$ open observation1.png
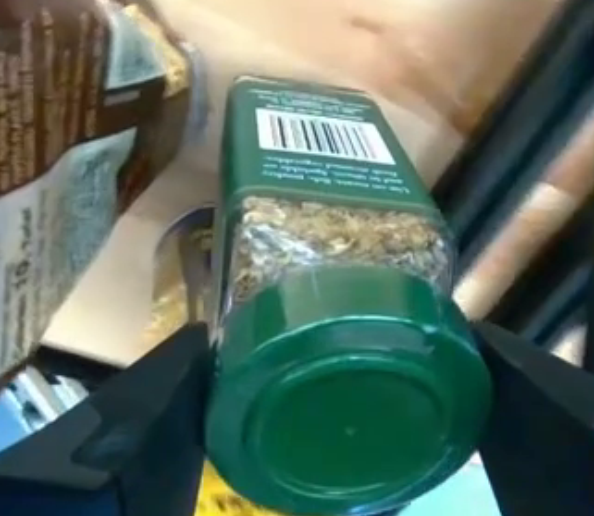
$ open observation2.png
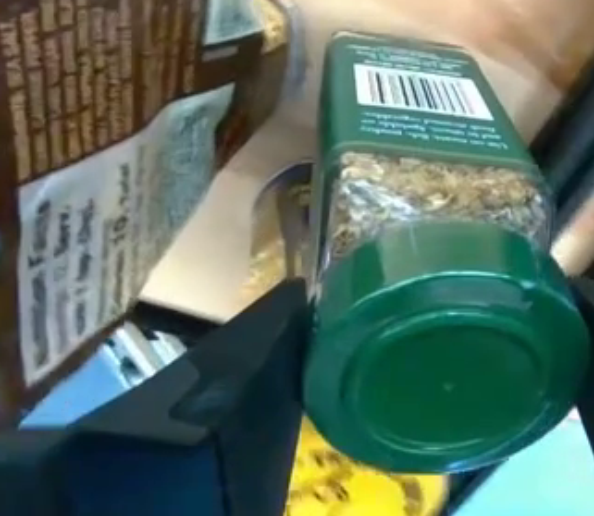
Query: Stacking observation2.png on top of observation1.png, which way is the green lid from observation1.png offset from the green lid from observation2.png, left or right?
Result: left
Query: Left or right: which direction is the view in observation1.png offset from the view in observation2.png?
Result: right
